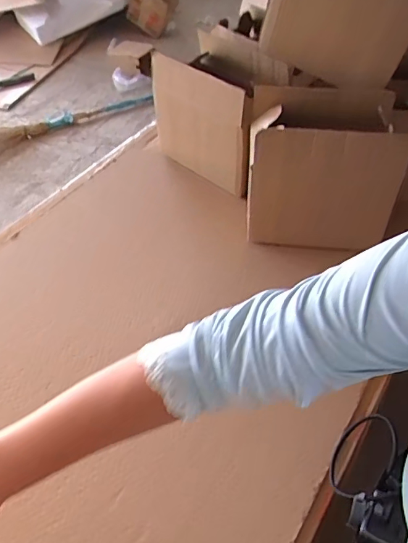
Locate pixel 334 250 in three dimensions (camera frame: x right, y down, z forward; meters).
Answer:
(0.233, -0.037, 0.843)

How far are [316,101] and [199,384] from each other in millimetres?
579

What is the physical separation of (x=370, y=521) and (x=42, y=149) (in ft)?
8.057

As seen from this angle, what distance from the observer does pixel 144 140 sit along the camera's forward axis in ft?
3.589

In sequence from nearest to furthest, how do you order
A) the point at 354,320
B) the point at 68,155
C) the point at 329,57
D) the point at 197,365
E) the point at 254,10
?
1. the point at 354,320
2. the point at 197,365
3. the point at 329,57
4. the point at 254,10
5. the point at 68,155

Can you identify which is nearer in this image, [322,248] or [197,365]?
[197,365]

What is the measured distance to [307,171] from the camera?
721mm

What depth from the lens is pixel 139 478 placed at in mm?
574

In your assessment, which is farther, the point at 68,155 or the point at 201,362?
the point at 68,155

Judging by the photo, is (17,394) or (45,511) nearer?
(45,511)

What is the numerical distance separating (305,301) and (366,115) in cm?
56.2

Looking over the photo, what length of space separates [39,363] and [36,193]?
1.702 metres

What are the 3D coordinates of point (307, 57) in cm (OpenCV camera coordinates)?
(17.7, -36.6, 80.5)

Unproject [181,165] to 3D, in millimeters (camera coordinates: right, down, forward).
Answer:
(-48, -229, 1017)

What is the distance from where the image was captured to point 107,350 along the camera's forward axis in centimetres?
71.0

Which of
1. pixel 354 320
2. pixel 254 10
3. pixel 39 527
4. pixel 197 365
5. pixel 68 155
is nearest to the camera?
pixel 354 320

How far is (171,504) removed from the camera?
21.94 inches

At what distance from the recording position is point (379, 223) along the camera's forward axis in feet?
2.625

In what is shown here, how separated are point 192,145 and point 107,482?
0.657 metres

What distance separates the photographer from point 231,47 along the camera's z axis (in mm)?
920

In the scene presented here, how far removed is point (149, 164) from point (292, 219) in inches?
15.01

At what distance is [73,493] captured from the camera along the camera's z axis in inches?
22.07

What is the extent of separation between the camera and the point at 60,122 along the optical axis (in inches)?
105.33
